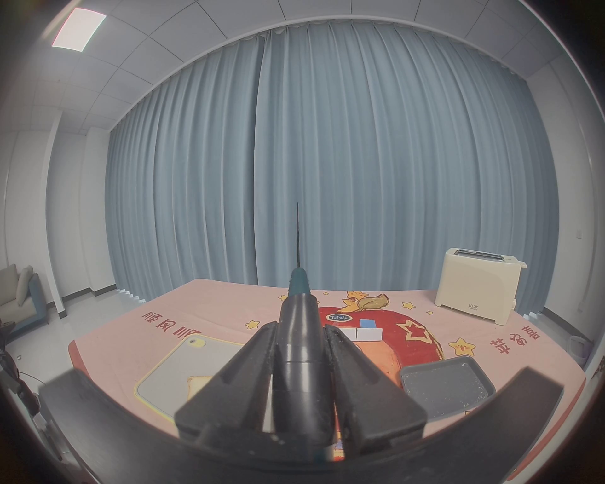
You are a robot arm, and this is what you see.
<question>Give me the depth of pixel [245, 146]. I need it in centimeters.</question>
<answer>102.1 cm.</answer>
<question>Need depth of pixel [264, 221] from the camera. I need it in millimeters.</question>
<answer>1078 mm.</answer>
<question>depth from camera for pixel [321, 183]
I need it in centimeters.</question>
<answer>98.4 cm.</answer>
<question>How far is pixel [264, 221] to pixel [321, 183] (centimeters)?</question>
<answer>44.8 cm.</answer>
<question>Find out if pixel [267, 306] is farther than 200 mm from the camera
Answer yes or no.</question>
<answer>Yes.</answer>
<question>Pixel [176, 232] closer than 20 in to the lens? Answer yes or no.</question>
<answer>No.</answer>
